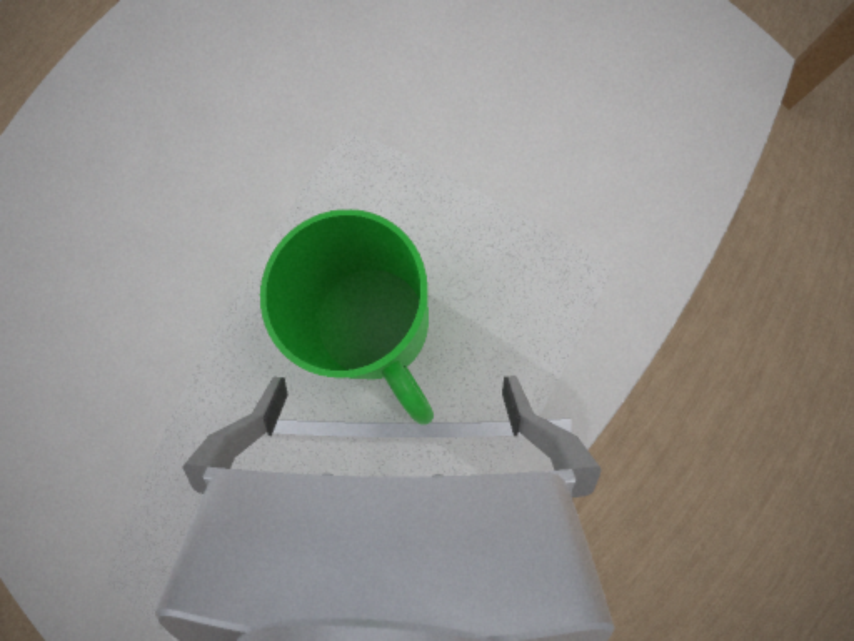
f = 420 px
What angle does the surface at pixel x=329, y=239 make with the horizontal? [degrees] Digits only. 90
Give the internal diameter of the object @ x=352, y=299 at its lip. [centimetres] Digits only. 6.8
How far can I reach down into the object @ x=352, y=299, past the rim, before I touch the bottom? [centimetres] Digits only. 9.3
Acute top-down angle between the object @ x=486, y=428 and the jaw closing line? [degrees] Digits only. 0
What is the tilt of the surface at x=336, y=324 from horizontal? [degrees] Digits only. 0
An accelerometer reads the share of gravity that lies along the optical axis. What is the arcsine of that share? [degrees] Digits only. 82
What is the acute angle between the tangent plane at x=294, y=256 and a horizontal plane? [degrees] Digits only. 90
